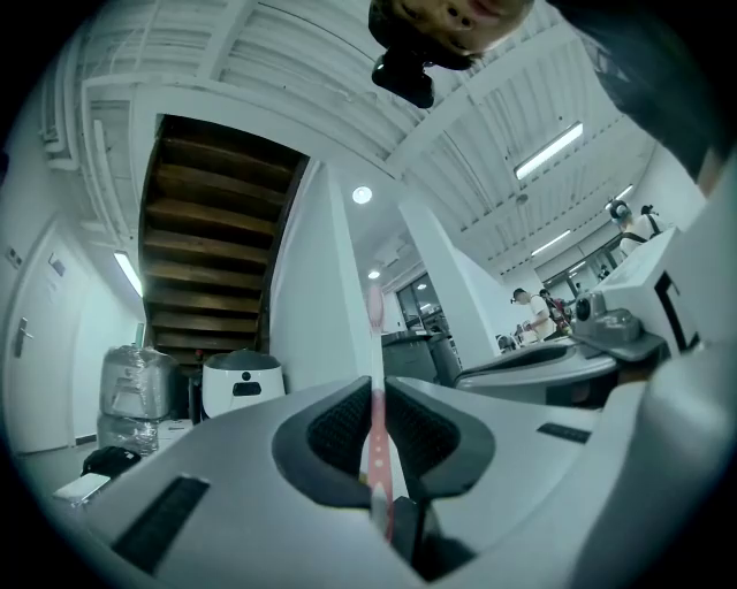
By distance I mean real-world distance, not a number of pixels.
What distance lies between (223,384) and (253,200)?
1.266 meters

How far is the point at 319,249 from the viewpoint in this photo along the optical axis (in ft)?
3.016

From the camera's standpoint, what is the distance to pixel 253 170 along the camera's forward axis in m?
0.994

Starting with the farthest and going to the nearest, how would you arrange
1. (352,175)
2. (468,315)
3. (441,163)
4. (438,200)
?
(438,200) > (441,163) > (352,175) > (468,315)

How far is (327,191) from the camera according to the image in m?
0.975

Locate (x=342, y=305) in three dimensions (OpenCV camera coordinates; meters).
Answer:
(-0.111, 0.043, 0.660)

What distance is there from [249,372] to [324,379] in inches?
18.63

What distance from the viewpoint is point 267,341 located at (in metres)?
1.829

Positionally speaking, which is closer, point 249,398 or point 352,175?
point 249,398

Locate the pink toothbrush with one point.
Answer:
(374,314)

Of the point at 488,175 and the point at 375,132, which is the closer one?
the point at 375,132

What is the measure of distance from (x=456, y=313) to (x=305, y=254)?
1071 mm

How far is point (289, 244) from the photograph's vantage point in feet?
5.067

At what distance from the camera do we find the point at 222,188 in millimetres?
911

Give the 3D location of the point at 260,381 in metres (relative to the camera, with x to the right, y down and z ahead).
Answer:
(-0.617, 0.488, 0.822)

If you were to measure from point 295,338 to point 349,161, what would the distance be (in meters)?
1.345

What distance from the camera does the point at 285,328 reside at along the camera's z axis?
1319 millimetres

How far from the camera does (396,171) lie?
51.95 inches
